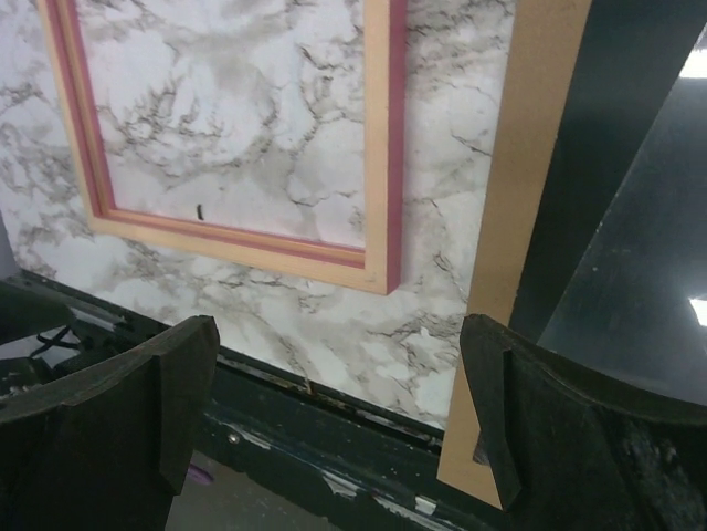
Q1. Less than 500 mm from the camera: is that where pixel 503,229 is?
A1. Yes.

Q2. closest to cam between pixel 384,229 and pixel 96,450?
A2. Pixel 96,450.

Q3. At what distance from the camera does pixel 603,59 appear? In millimetres, please. No need to be exact.
A3. 187 mm.

Q4. Depth-wise, how much farther is pixel 69,355 than pixel 414,188? In millimetres, please. No need to be exact.
A4. 288 mm.

Q5. Camera-to-pixel 274,76 range? In millimetres, please. No need to be exact.
A5. 286 mm.

